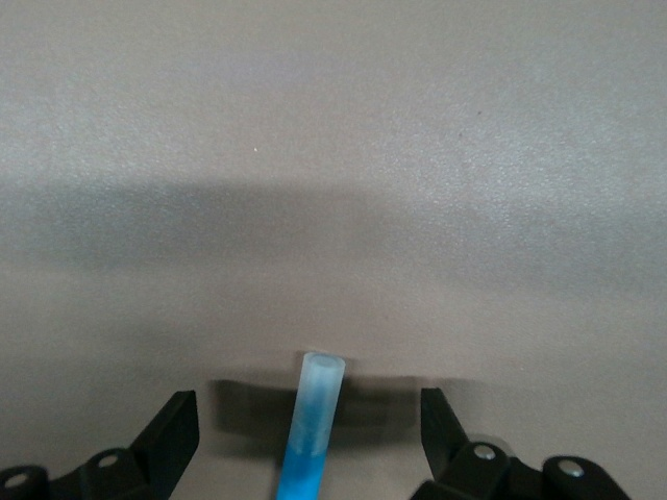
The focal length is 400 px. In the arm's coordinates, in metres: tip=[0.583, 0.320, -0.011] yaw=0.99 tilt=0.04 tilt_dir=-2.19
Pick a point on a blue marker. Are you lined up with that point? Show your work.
Blue marker: at (311, 426)
Spot straight below the gripper: (309, 398)
Offset right in the image ≈ 0.002 m
Offset up in the image ≈ -0.003 m
Image right, in the arm's axes = (cos(yaw), sin(yaw)) = (cos(0.99), sin(0.99)) = (0.549, 0.836)
Image up, in the arm's axes = (-sin(yaw), cos(yaw)) = (-0.836, 0.549)
Move = offset right × image right + offset up × image up = 0.002 × (0.549, 0.836) + (-0.003) × (-0.836, 0.549) = (0.004, 0.000) m
Target = tip + move = (0.583, 0.320) + (0.004, 0.000) = (0.587, 0.320) m
Length of the move = √(0.004² + 0.000²) = 0.004 m
Lined up (within 0.02 m)? 0.004 < 0.02, so yes
